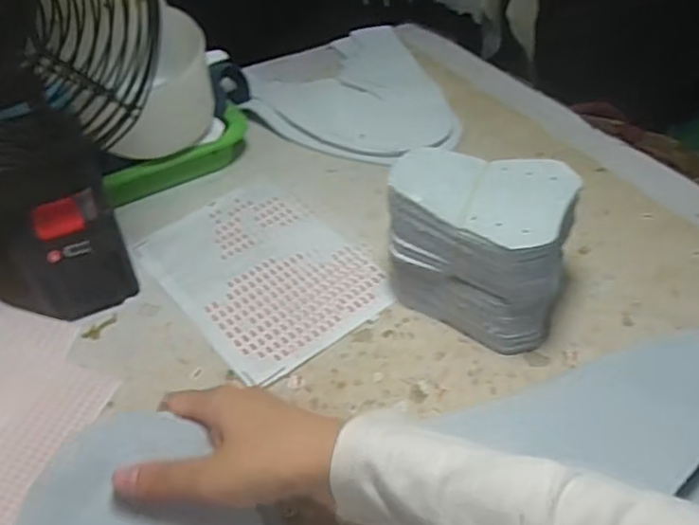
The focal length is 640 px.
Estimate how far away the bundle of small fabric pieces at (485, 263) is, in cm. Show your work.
Endpoints: (503, 159), (503, 354)
Physical size ~ 13.8 cm
Size in the image = 354 - 159 = 195 px
Depth = focal length * physical size / size in the image = 640 * 13.8 / 195 = 45.3 cm
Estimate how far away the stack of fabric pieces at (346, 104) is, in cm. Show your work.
Endpoints: (243, 106), (450, 107)
Physical size ~ 23.5 cm
Size in the image = sqrt((450 - 243)**2 + (107 - 106)**2) = 207 px
Depth = focal length * physical size / size in the image = 640 * 23.5 / 207 = 72.7 cm
